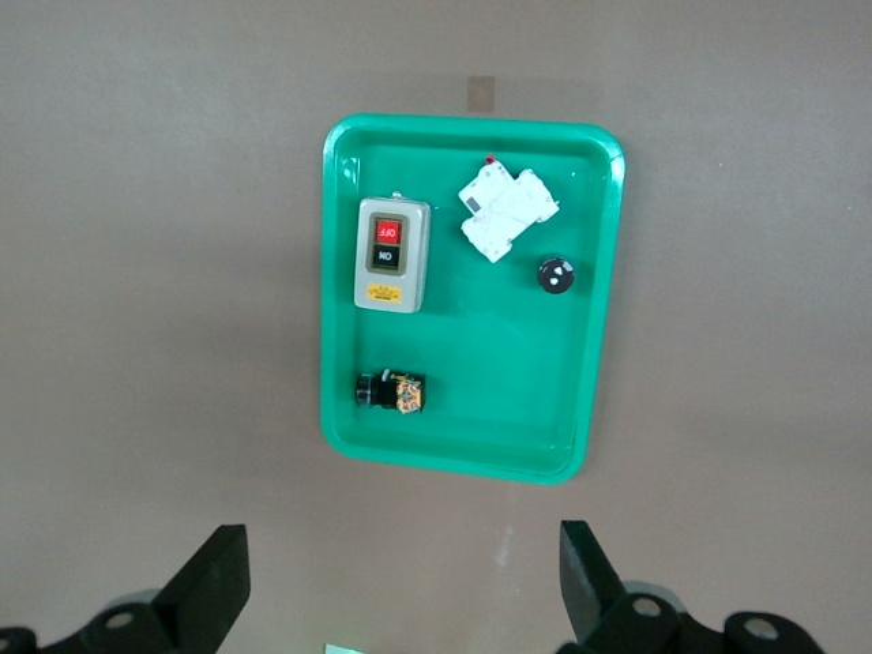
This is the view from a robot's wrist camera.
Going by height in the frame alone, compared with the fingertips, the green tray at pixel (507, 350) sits higher.
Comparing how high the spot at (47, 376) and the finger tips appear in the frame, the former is higher.
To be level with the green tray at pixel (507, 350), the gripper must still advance 14.1 inches.
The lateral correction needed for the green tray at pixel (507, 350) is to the right.
